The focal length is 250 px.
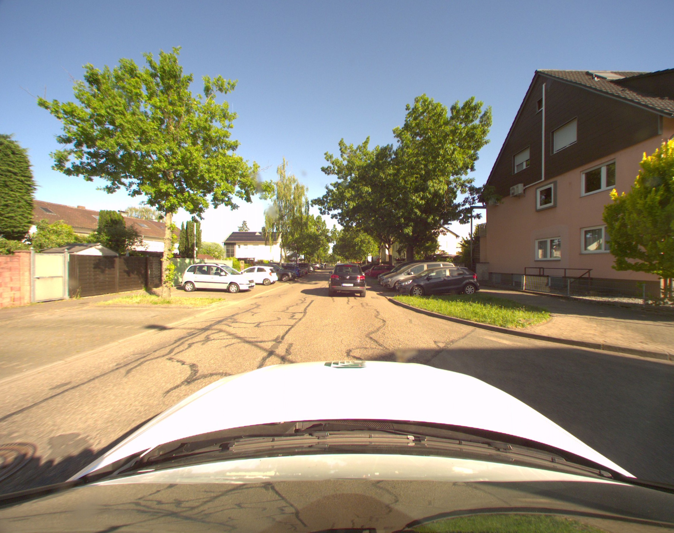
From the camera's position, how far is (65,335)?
5.88m

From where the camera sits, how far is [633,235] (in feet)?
25.1

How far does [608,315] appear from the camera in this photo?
6983 mm

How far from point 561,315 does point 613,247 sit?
11.7 ft

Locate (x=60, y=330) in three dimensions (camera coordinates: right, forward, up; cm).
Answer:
(-702, 629, -161)

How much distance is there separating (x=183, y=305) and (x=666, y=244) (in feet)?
50.0

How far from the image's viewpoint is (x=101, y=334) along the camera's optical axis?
19.7 feet

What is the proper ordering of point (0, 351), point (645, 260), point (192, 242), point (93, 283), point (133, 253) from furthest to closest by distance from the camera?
1. point (192, 242)
2. point (133, 253)
3. point (93, 283)
4. point (645, 260)
5. point (0, 351)

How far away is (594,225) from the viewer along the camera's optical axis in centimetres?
1224

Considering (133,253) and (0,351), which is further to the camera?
(133,253)

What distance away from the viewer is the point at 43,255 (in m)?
9.47

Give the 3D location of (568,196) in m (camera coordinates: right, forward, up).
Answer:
(12.07, 13.42, 3.58)

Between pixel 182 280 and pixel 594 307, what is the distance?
723 inches

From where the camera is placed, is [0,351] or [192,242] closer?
[0,351]

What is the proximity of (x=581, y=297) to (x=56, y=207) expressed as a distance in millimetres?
46871

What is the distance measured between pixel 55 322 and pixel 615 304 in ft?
56.0

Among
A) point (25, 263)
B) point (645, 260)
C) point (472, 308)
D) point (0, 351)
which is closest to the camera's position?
point (0, 351)

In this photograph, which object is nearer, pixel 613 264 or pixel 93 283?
pixel 613 264

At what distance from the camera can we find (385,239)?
2935cm

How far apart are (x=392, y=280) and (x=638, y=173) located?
33.0 ft

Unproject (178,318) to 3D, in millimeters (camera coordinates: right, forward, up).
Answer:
(-5084, 7866, -1651)

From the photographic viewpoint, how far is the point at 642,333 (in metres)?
5.34

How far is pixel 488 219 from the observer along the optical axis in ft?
67.0
